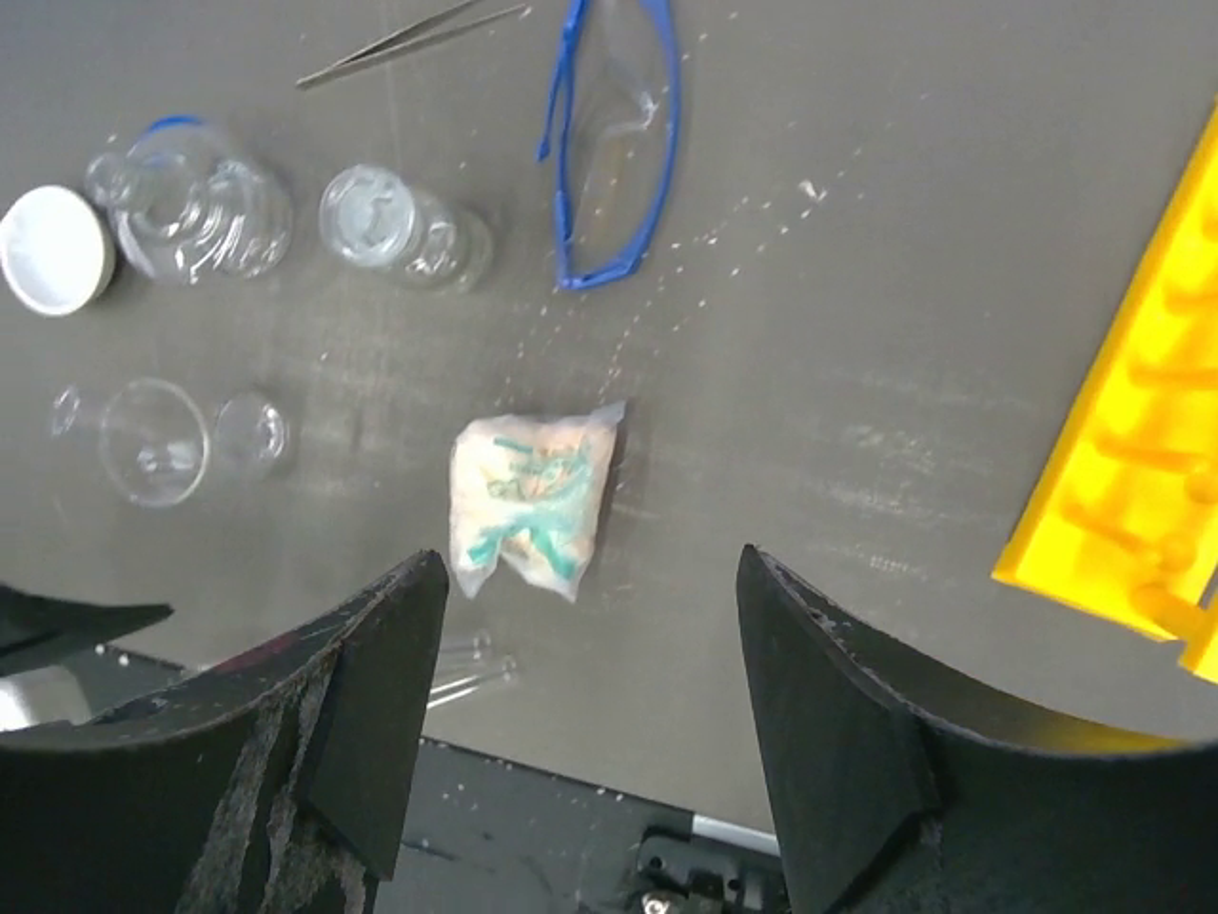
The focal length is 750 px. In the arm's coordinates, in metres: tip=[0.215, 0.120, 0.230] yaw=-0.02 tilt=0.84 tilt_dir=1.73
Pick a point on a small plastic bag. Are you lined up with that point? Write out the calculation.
Small plastic bag: at (530, 476)
Going straight down, the gripper lands at: (680, 481)
Error right in the picture ≈ -0.067 m
Error up in the picture ≈ 0.003 m
Picture right, in the arm's axes = (cos(yaw), sin(yaw)) = (cos(-0.02), sin(-0.02)) = (1.000, -0.020)
Picture up, in the arm's axes = (-sin(yaw), cos(yaw)) = (0.020, 1.000)
Move = error right · picture right + error up · picture up = -0.067 · (1.000, -0.020) + 0.003 · (0.020, 1.000) = (-0.067, 0.004) m
Target = tip + move = (0.215, 0.120) + (-0.067, 0.004) = (0.148, 0.124) m
Length of the move = √((-0.067)² + 0.004²) = 0.067 m
Lined up (within 0.02 m)? 0.067 ≥ 0.02, so no
